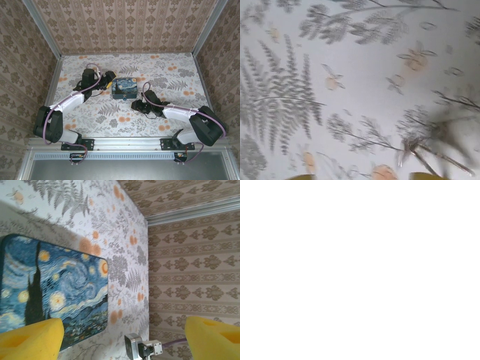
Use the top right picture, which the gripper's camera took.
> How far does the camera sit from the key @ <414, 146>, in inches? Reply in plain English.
The key @ <414, 146> has a depth from the camera of 5.3 inches.
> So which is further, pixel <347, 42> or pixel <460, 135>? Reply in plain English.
Comparing pixel <460, 135> and pixel <347, 42>, the more distant object is pixel <347, 42>.
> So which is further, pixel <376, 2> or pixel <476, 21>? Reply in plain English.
Between pixel <376, 2> and pixel <476, 21>, the greater distance from the camera belongs to pixel <376, 2>.
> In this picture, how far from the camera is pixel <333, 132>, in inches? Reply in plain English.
The camera depth at pixel <333, 132> is 7.0 inches.
